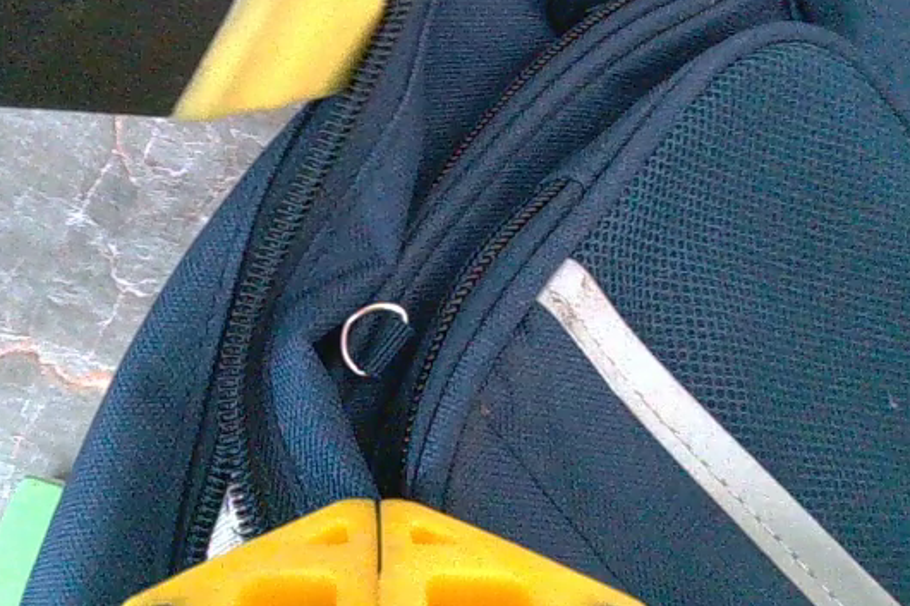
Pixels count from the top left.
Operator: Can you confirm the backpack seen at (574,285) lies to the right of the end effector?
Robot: yes
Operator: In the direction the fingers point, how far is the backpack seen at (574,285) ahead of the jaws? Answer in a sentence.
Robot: Projected onto the approach axis, the distance from the fingertips to the backpack seen at (574,285) comes to 44 millimeters.
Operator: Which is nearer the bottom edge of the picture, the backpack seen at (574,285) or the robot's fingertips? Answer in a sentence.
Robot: The robot's fingertips are nearer the bottom of the picture than the backpack seen at (574,285).
